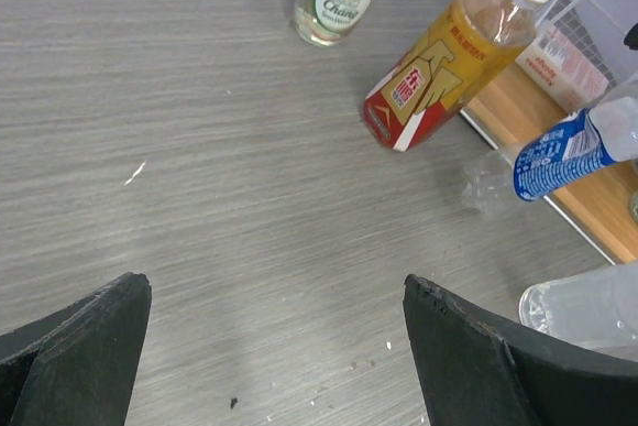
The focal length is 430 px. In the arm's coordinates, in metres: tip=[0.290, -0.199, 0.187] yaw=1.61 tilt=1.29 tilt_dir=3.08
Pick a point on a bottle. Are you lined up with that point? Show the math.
Bottle: pixel (485, 28)
Where the gripper would land, going straight down: (196, 350)
Gap right in the picture ≈ 0.155 m
Gap up in the picture ≈ 0.202 m
Picture right, in the arm's axes = (cos(yaw), sin(yaw)) = (cos(1.61), sin(1.61)) = (-0.039, 0.999)
Picture up, in the arm's axes = (-sin(yaw), cos(yaw)) = (-0.999, -0.039)
Move = gap right × picture right + gap up × picture up = 0.155 × (-0.039, 0.999) + 0.202 × (-0.999, -0.039) = (-0.208, 0.147) m
Target = tip + move = (0.290, -0.199) + (-0.208, 0.147) = (0.082, -0.052) m
Length of the move = √((-0.208)² + 0.147²) = 0.255 m
Lined up (within 0.02 m)? 0.255 ≥ 0.02, so no
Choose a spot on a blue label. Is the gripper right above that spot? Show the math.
Blue label: pixel (568, 153)
Where the gripper would land, going straight down: (196, 350)
Gap right in the picture ≈ 0.248 m
Gap up in the picture ≈ 0.139 m
Picture right, in the arm's axes = (cos(yaw), sin(yaw)) = (cos(1.61), sin(1.61)) = (-0.039, 0.999)
Picture up, in the arm's axes = (-sin(yaw), cos(yaw)) = (-0.999, -0.039)
Move = gap right × picture right + gap up × picture up = 0.248 × (-0.039, 0.999) + 0.139 × (-0.999, -0.039) = (-0.149, 0.242) m
Target = tip + move = (0.290, -0.199) + (-0.149, 0.242) = (0.141, 0.043) m
Length of the move = √((-0.149)² + 0.242²) = 0.284 m
Lined up (within 0.02 m)? 0.284 ≥ 0.02, so no
